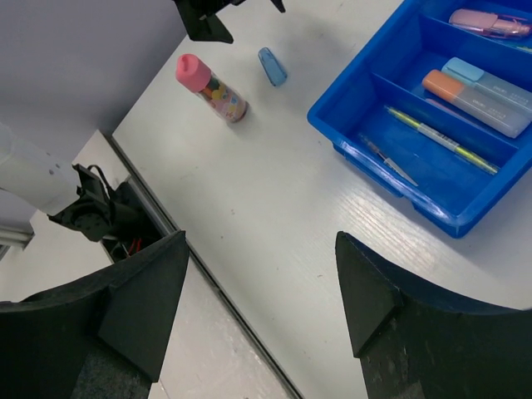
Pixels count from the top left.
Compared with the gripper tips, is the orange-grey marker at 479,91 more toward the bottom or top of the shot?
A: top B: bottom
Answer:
A: top
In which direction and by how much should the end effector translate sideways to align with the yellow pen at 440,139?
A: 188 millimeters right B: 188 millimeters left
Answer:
A: 188 millimeters right
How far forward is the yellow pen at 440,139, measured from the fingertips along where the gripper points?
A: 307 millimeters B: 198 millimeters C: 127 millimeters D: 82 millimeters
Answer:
B: 198 millimeters
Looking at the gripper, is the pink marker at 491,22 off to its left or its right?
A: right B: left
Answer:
A: right
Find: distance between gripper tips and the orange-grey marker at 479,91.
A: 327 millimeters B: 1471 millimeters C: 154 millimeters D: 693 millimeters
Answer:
A: 327 millimeters
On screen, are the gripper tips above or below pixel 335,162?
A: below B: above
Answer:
A: below
